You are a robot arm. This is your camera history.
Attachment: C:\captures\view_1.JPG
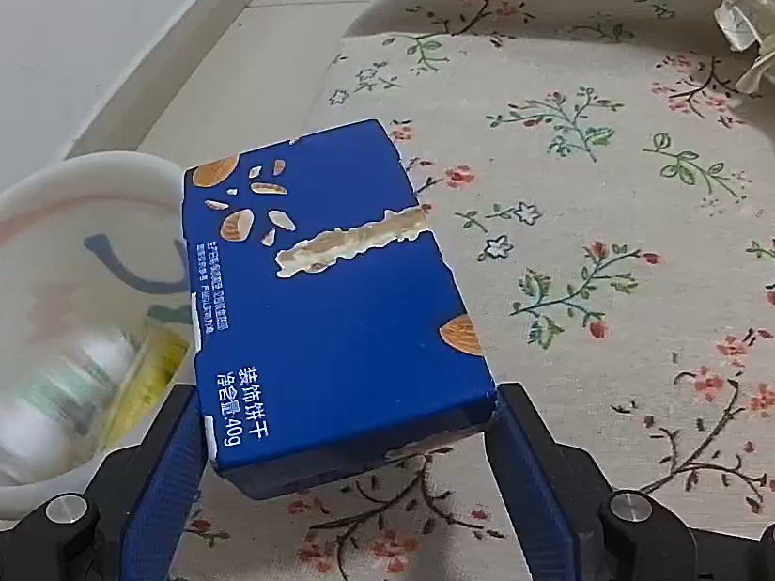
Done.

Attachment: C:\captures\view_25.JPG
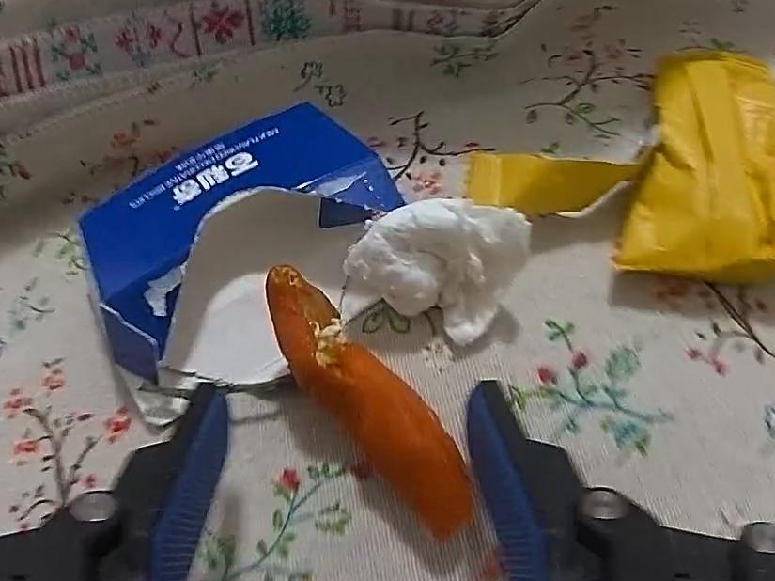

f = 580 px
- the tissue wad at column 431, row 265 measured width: 0.04 meters
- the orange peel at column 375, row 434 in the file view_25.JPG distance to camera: 0.12 meters
